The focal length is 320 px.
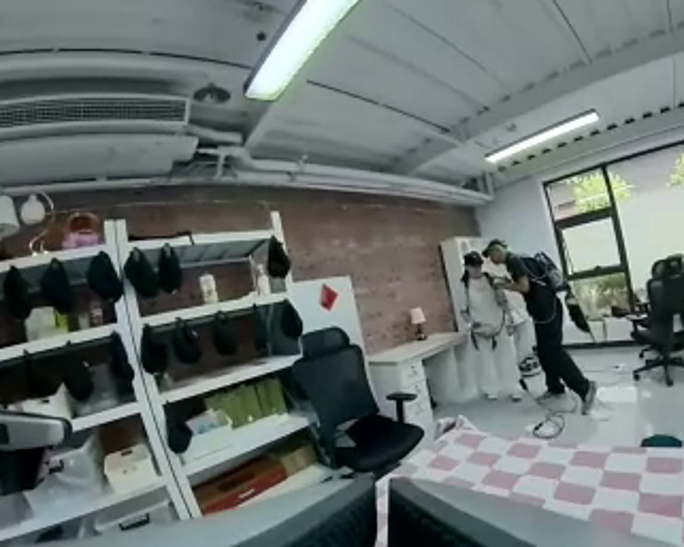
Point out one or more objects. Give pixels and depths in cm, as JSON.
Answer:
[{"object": "tablecloth", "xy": [631, 484], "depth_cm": 44.1}]

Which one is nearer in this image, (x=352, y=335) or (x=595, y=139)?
(x=352, y=335)

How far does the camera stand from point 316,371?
2168mm

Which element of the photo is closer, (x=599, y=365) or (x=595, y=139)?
(x=599, y=365)

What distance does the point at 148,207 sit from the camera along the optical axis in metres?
2.591

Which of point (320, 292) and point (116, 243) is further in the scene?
point (320, 292)

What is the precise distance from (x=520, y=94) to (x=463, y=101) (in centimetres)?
58.2

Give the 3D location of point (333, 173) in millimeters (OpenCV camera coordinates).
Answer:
(-92, -995, 3230)

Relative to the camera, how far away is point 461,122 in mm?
3385

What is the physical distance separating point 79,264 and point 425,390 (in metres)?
3.068

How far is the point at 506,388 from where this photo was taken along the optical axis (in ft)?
11.051

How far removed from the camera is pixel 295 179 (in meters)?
3.146

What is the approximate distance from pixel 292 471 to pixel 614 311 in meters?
4.946

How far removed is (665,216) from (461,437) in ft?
16.753

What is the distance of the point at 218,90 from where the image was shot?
1.749 m

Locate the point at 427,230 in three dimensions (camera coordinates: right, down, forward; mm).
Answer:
(1239, -644, 4702)

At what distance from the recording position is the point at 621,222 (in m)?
3.958

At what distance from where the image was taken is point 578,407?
238.9 cm
